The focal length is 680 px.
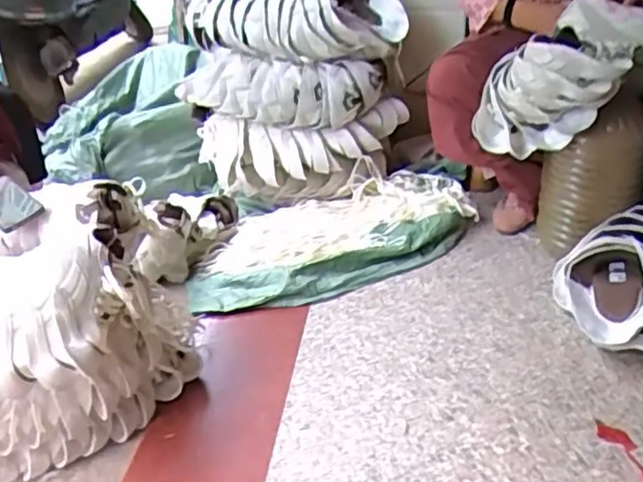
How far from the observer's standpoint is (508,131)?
1331 millimetres

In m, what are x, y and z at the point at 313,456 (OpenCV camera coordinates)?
(-0.012, 0.330, 1.038)

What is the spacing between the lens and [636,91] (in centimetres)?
127.6

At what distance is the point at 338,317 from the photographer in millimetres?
1322

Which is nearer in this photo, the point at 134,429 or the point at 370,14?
the point at 134,429

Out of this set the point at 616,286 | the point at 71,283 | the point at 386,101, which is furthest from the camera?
the point at 386,101

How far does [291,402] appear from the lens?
44.83 inches

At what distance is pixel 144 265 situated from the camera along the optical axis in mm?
1466

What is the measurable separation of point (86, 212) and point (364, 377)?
53.4cm

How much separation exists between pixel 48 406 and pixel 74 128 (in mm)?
1322

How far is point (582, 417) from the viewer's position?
106.8cm

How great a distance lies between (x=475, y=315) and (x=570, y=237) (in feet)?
0.876

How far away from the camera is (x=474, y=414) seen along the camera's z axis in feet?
3.576

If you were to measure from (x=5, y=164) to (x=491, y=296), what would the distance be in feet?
3.661

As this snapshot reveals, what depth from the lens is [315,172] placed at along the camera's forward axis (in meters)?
1.536

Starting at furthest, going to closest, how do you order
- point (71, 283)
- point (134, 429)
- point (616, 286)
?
point (616, 286)
point (134, 429)
point (71, 283)

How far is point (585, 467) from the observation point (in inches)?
38.84

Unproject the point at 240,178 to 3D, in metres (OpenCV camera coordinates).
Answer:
(-0.189, -0.147, 1.589)

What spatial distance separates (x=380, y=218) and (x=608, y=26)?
59.3 centimetres

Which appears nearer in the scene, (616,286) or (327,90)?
(616,286)

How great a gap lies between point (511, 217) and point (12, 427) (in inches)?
41.49

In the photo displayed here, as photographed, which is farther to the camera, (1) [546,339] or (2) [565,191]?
(2) [565,191]

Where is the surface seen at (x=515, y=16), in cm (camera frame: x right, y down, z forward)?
(38.6, -44.6, 135.1)
